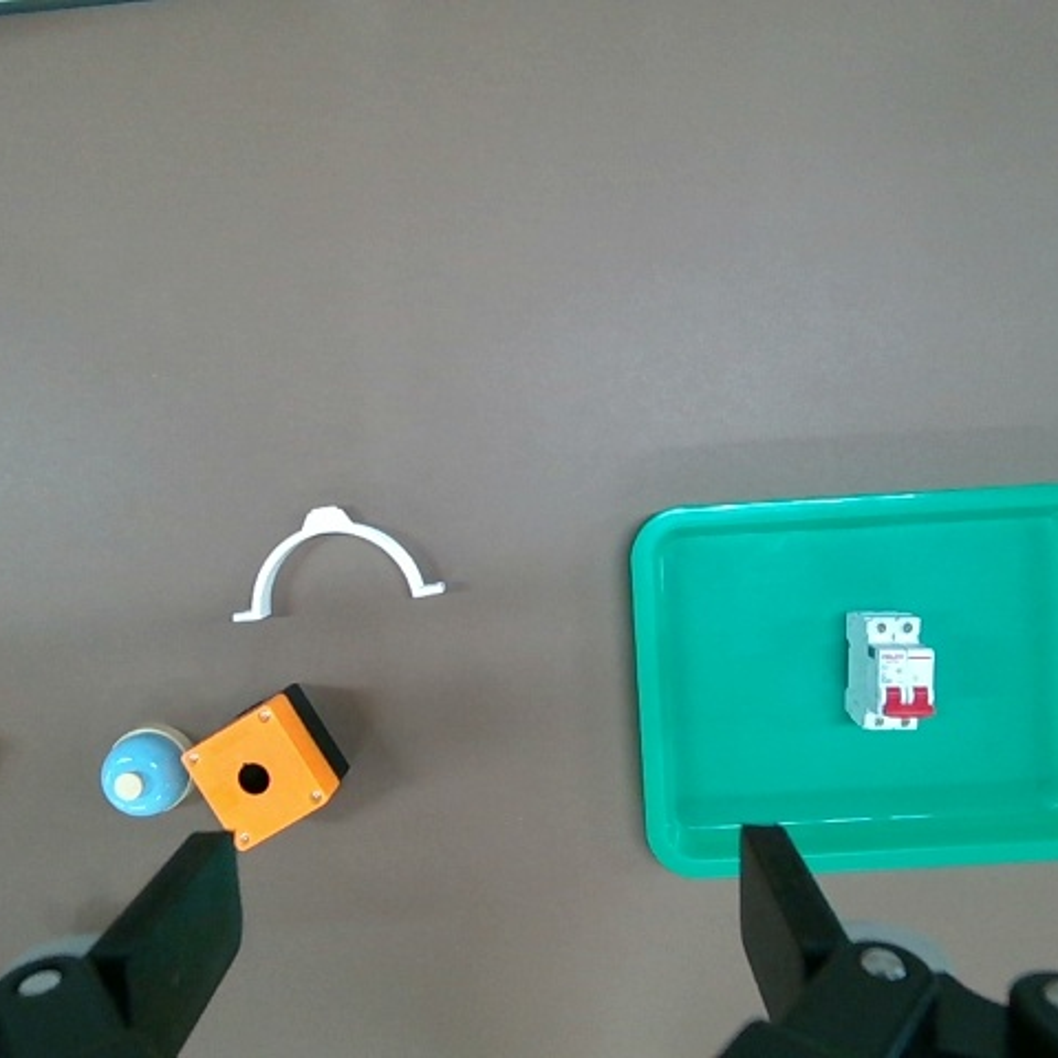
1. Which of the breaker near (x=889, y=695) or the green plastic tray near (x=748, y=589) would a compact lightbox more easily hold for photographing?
the breaker
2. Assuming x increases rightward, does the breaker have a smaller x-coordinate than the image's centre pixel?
no
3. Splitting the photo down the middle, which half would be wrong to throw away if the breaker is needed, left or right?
right
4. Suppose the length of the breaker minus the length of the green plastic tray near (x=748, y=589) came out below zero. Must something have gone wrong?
no
